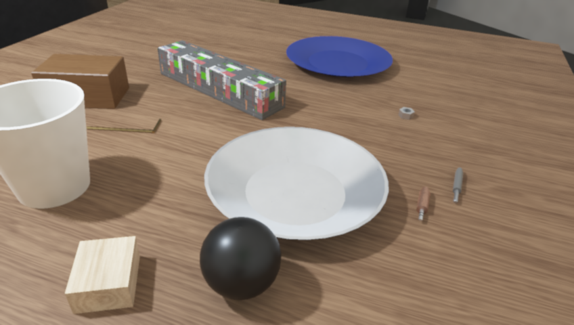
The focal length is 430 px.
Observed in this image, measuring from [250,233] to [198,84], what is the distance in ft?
1.089

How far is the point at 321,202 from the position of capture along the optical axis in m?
0.389

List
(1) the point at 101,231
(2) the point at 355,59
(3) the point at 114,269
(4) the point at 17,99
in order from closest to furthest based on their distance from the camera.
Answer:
(3) the point at 114,269, (1) the point at 101,231, (4) the point at 17,99, (2) the point at 355,59

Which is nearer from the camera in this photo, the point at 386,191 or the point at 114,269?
the point at 114,269

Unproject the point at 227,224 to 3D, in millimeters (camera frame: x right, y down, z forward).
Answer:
(-40, 42, 288)

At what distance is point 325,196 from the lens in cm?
39.5

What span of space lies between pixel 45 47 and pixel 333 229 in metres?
0.580

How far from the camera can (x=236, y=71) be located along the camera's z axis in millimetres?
532

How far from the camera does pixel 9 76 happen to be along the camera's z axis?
58.2cm

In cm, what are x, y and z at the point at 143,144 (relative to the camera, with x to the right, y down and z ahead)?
(-15.5, -1.9, 46.0)

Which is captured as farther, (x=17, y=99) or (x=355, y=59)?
(x=355, y=59)

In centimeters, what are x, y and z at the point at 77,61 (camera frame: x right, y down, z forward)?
(-25.6, -12.4, 52.2)

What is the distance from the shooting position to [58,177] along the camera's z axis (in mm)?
358

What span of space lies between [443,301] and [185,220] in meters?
0.216

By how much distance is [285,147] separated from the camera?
0.446 metres

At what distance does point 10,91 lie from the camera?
1.220 feet

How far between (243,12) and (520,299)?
733mm

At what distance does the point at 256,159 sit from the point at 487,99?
1.163 feet

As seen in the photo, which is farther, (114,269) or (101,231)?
(101,231)

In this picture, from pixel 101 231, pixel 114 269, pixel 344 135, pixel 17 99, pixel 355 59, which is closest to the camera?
pixel 114 269

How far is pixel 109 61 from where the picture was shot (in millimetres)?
526

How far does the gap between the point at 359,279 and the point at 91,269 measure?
19.2 centimetres

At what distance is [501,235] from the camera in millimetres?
369
